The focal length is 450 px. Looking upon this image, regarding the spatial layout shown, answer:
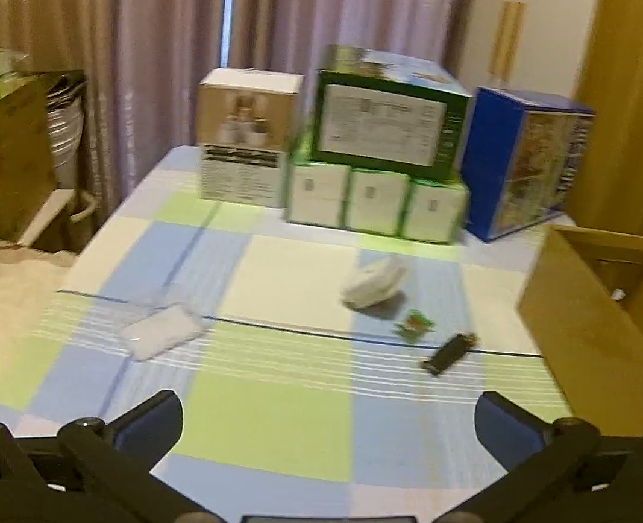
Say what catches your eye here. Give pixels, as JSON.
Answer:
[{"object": "clear pouch", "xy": [161, 332]}]

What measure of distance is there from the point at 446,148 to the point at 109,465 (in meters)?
0.580

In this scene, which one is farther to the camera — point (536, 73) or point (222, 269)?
point (536, 73)

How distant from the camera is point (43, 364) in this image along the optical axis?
37.7 centimetres

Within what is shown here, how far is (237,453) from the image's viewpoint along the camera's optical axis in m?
0.340

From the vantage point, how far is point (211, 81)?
580 millimetres

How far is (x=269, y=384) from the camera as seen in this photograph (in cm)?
40.7

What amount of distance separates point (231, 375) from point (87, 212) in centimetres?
143.0

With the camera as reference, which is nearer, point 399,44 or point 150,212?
point 150,212

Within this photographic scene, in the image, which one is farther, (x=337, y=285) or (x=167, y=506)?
(x=337, y=285)

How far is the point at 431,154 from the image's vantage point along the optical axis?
1.919 ft

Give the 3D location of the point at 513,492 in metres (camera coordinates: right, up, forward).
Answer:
(0.032, -0.039, 0.064)

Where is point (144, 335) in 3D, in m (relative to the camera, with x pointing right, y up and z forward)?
(-0.182, -0.074, 0.434)

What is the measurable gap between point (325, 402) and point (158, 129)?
4.937 feet

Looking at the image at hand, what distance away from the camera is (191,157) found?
2.617ft

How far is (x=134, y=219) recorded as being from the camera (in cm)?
60.7

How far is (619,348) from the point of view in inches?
13.48

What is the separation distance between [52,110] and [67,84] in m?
0.130
